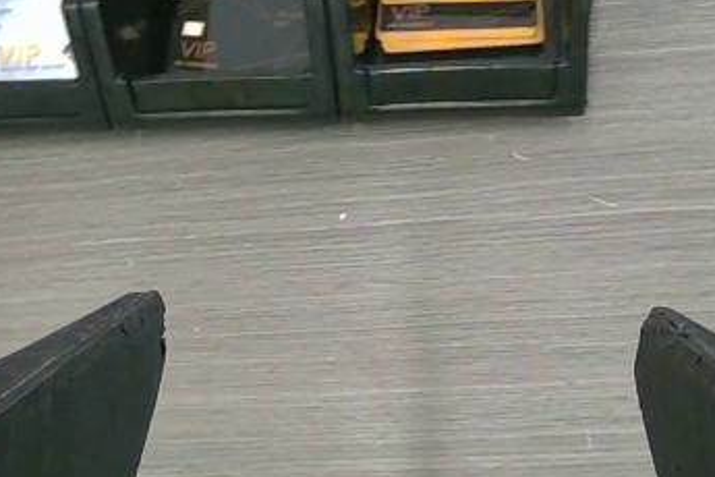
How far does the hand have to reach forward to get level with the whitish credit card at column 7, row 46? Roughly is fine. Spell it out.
twenty-nine centimetres

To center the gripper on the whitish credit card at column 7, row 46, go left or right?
left

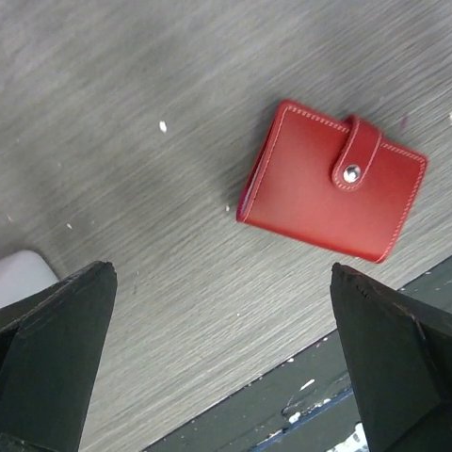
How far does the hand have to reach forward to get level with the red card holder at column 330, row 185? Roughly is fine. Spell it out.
eight centimetres

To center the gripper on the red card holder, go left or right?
right

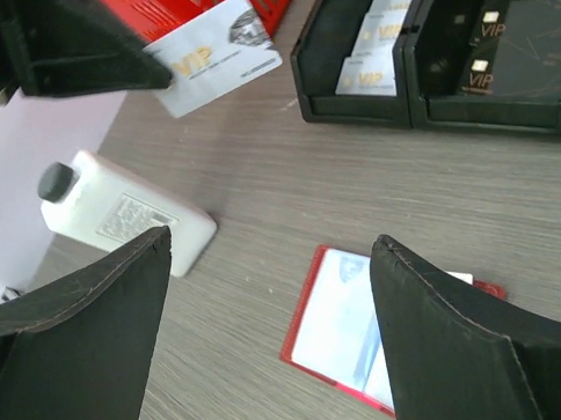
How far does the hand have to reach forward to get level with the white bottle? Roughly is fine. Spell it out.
seventeen centimetres

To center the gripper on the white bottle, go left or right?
left

